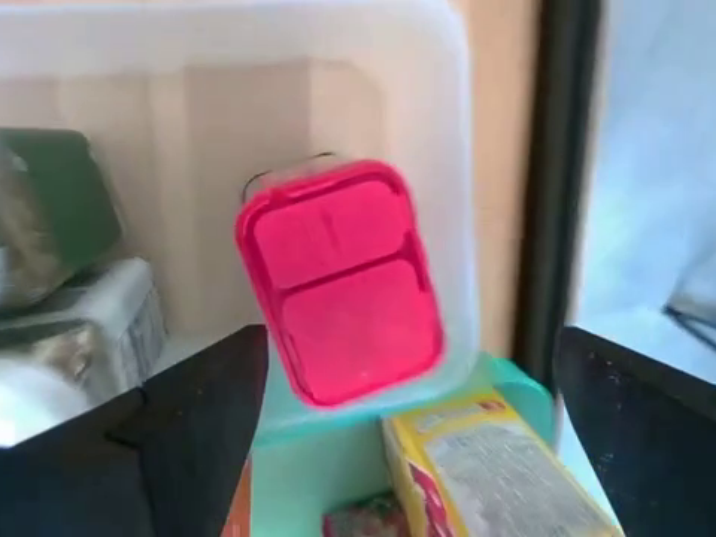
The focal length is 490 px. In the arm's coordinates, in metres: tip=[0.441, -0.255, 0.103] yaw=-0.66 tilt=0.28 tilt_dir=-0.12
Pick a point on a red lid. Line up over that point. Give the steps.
Red lid: at (328, 237)
Where the gripper would land: (384, 309)
Gap right in the image ≈ -0.015 m
Gap up in the image ≈ 0.021 m
Image right, in the arm's axes = (cos(yaw), sin(yaw)) = (cos(-0.66), sin(-0.66)) = (0.790, -0.613)
Image up, in the arm's axes = (-sin(yaw), cos(yaw)) = (0.613, 0.790)
Move = gap right × image right + gap up × image up = -0.015 × (0.790, -0.613) + 0.021 × (0.613, 0.790) = (0.001, 0.026) m
Target = tip + move = (0.441, -0.255) + (0.001, 0.026) = (0.442, -0.229) m
Length of the move = √(0.001² + 0.026²) = 0.026 m
Lined up before moving (within 0.02 m)? 0.026 ≥ 0.02, so no
